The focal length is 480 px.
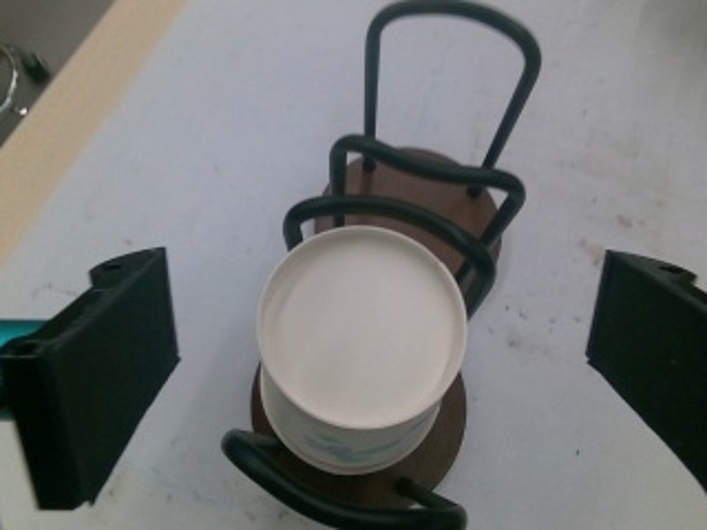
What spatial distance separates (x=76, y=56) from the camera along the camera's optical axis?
368 millimetres

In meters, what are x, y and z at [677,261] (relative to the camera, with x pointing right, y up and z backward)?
(0.188, 0.002, -0.284)

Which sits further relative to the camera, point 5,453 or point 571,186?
point 571,186

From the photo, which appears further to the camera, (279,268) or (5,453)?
(5,453)

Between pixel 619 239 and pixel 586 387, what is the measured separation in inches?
3.70

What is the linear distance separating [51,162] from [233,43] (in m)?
0.15

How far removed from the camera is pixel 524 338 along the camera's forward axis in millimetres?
263

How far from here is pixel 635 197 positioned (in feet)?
0.98

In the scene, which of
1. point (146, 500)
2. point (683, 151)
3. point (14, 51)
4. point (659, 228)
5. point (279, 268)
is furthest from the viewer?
point (14, 51)

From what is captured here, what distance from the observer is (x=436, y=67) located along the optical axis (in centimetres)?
34.0

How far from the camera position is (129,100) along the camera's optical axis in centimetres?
32.4

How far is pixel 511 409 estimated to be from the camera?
249 millimetres

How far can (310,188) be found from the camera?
0.981ft

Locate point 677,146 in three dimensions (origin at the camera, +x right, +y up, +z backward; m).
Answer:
(0.210, 0.077, -0.316)

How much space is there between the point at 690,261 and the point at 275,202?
0.812 feet

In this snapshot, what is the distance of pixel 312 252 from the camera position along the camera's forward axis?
13.0 cm

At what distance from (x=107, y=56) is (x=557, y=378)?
1.273 feet
